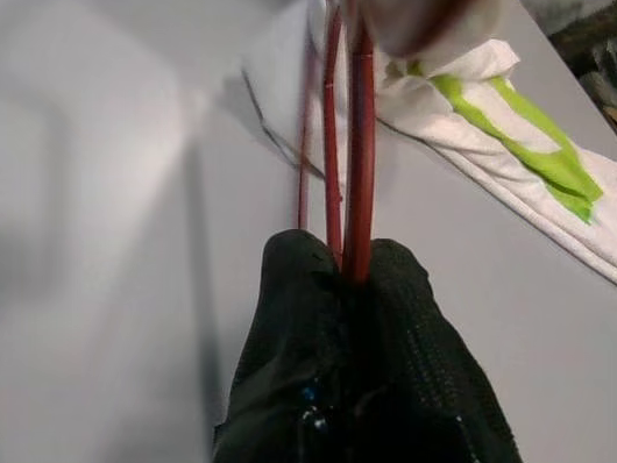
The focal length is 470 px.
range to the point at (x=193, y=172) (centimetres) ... 20.3
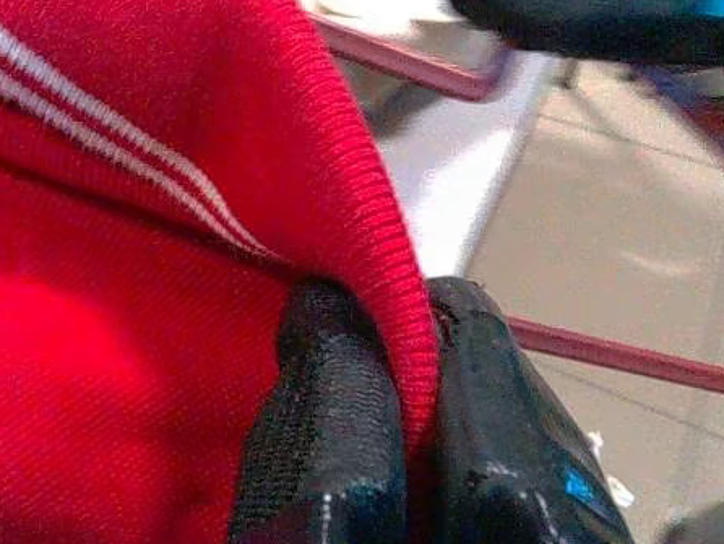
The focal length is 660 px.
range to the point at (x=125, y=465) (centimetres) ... 9.8
